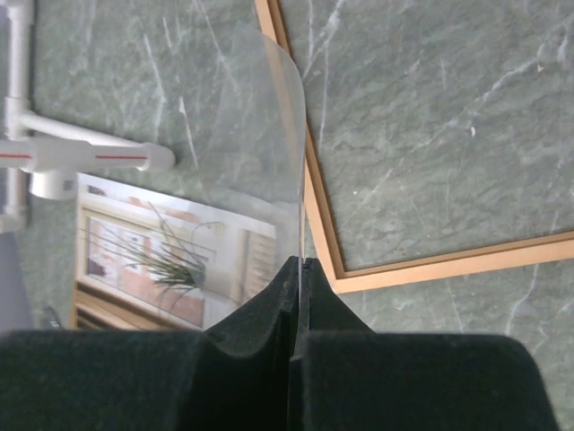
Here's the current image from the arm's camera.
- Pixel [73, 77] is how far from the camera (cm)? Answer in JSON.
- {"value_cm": 65}
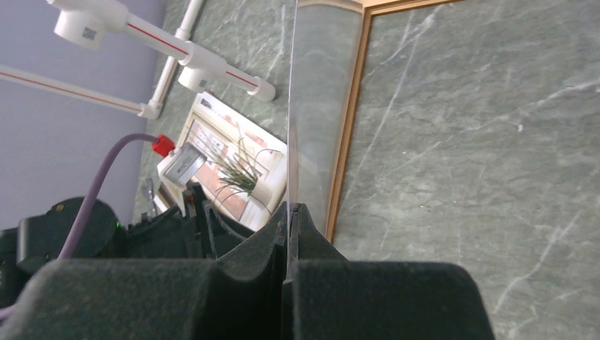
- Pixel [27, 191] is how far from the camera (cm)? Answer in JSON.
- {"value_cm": 66}
